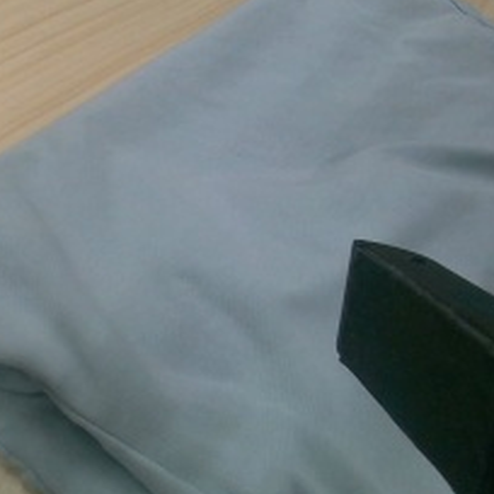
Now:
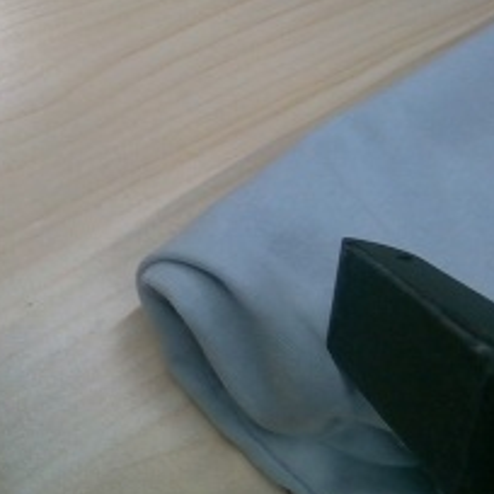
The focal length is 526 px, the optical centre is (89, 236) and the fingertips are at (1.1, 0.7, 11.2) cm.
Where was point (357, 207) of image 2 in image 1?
[20, 204]
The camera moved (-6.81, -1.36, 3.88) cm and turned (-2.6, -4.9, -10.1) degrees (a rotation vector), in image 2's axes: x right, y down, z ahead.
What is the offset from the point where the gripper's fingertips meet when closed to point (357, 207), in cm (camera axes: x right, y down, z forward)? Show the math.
Same point in image 1: (20, 204)
Lens distortion: small
Corrected for the turn = (20, 204) rotated by (2.6, 4.9, 10.1) degrees = (74, 173)
Parallax in x = 74 - 357 = -283 px
Pixels from centre = 74 - 89 = -15 px
Depth = (focal length * move right - pixels from centre * move ahead) / parallax = (526 * (-6.81) - (-15) * 3.88) / (-283) = (-3582.06 - (-58.2)) / (-283) = -3523.86 / (-283) = 12.5 cm
Right of the camera = (x - centre x) * depth / focal length = (357 - 89) * 12.5 / 526 = 6.4 cm
Down from the camera = (y - centre y) * depth / focal length = (207 - 236) * 12.5 / 526 = -0.7 cm
Offset = (right, down, depth) - fingertips = (6.4, -0.7, 12.5) - (1.1, 0.7, 11.2) = (5.3, -1.4, 1.3) cm
If I closed now, would that point be between the fingertips? no
